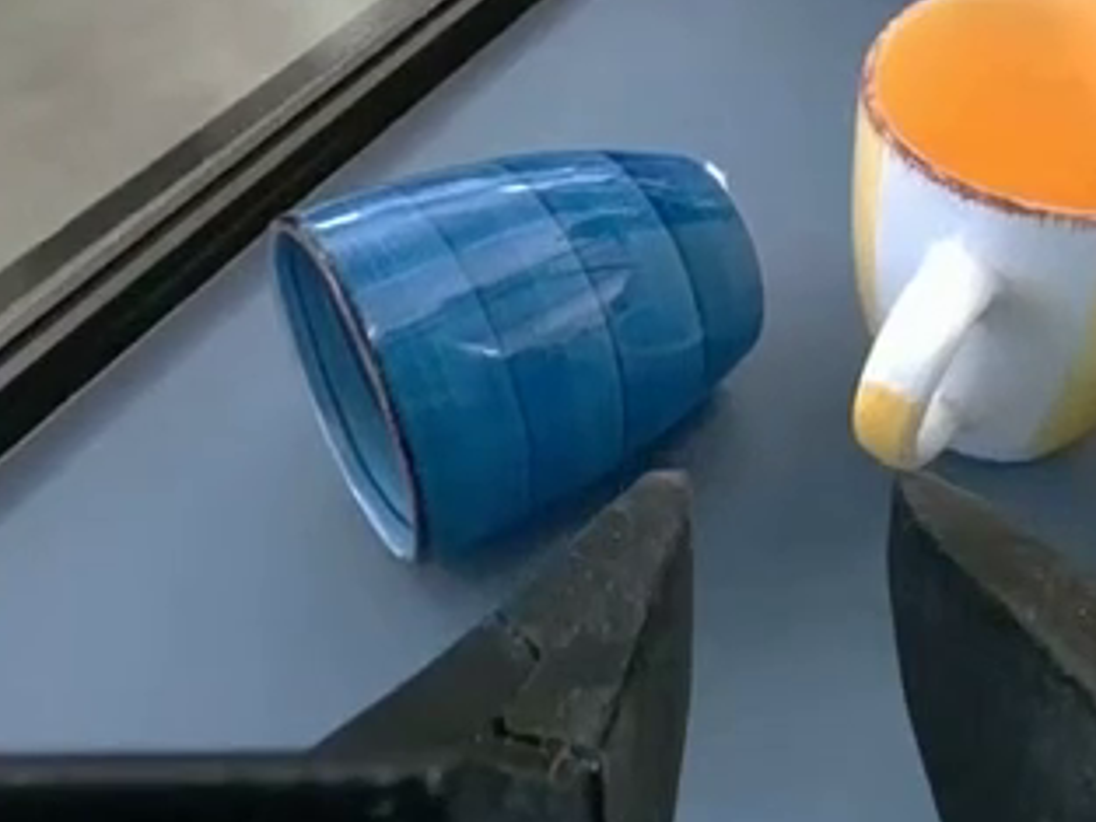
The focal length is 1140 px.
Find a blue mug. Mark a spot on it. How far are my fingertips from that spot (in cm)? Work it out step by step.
Where the fingertips would meet: pixel (794, 520), depth ≈ 11.0 cm
Blue mug: pixel (523, 348), depth ≈ 23.8 cm
Forward = object depth − fingertip depth = 23.8 − 11.0 = 12.8 cm
Right of the fingertips ≈ -4.5 cm
Down from the fingertips ≈ -1.4 cm
Distance = √(forward² + right² + down²) = √(12.8² + (-4.5)² + (-1.4)²) = 13.6 cm
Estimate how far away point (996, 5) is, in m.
0.267
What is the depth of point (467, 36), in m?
0.426
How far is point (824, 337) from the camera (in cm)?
33.1
